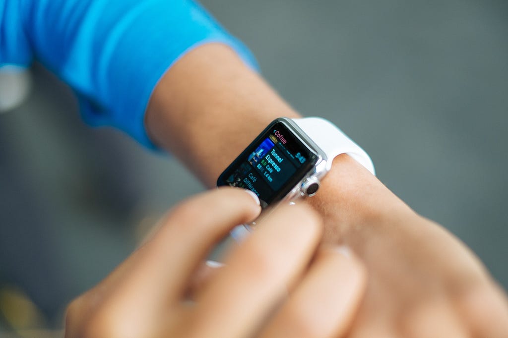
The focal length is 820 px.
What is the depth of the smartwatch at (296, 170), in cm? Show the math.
Opposite edges: (217, 186), (353, 140)
True size ≈ 5.6 cm
Size in pixels = √((353 - 217)² + (186 - 140)²) = 144 px
Distance = focal length · true size / size in pixels = 820 · 5.6 / 144 = 31.9 cm
